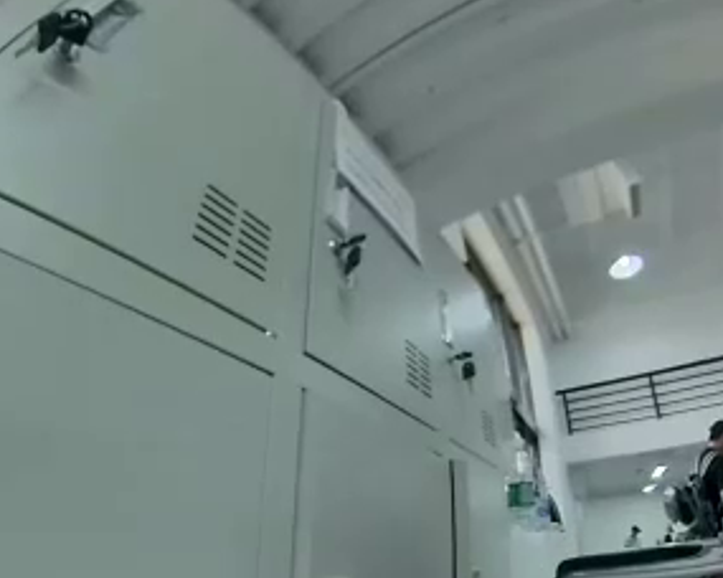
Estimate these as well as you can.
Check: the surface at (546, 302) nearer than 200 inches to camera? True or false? false
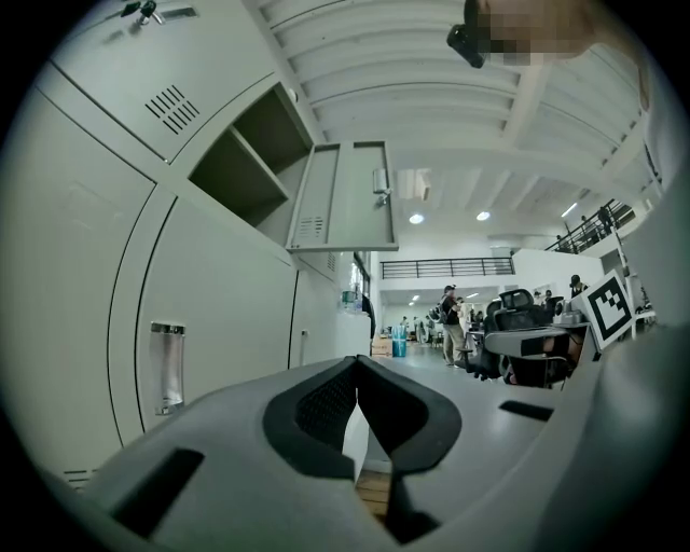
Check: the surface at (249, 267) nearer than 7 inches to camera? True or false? false
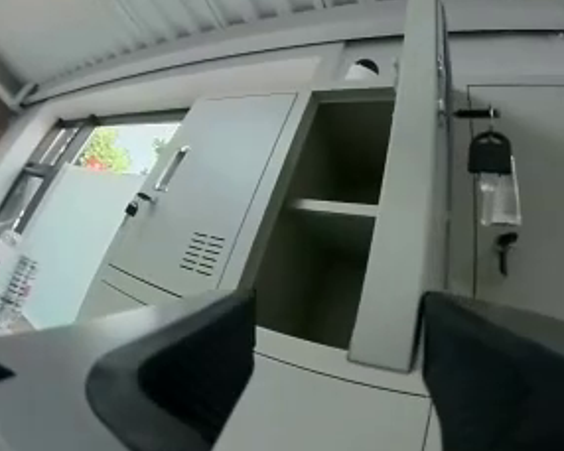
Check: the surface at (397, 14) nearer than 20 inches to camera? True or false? false
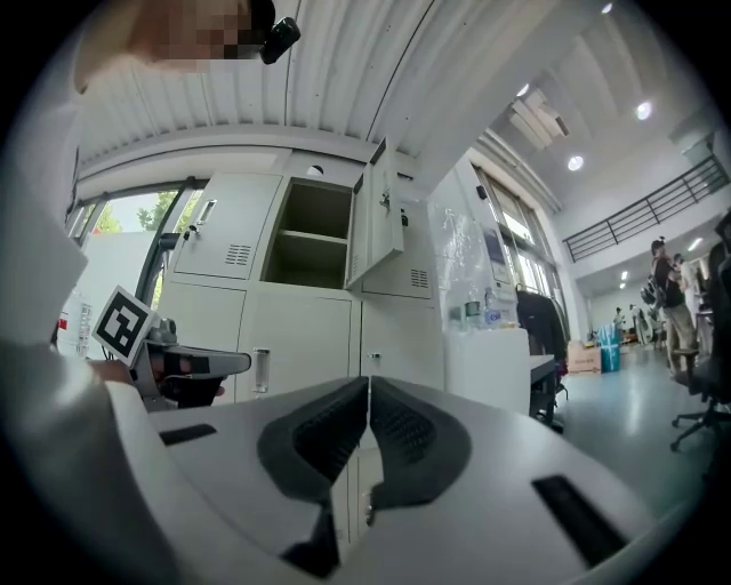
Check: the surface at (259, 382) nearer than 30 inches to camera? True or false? true
